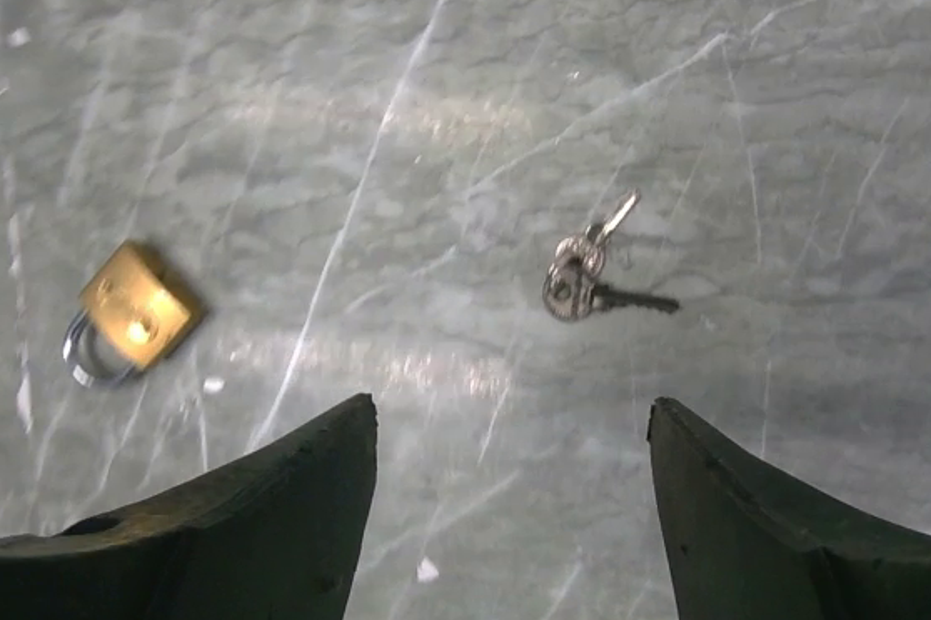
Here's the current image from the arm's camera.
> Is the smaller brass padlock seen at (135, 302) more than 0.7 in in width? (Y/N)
Y
